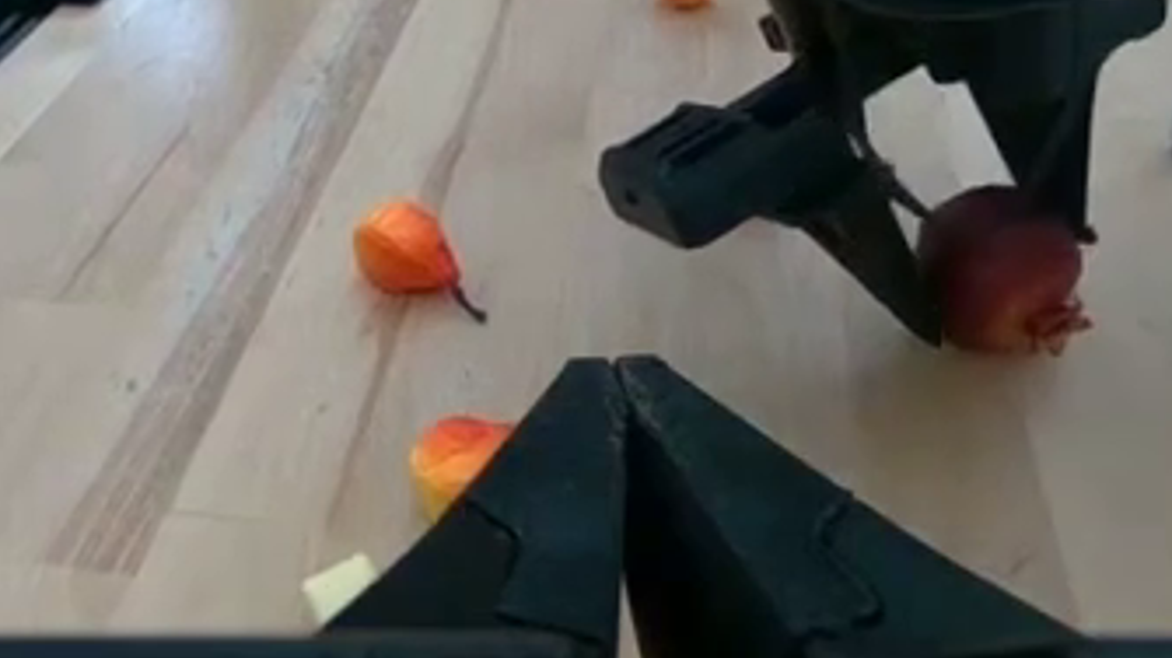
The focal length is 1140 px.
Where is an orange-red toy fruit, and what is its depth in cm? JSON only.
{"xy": [1002, 257], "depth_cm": 33.1}
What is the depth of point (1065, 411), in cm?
32.6
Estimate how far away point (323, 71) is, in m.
0.508
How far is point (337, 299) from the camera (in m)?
0.381
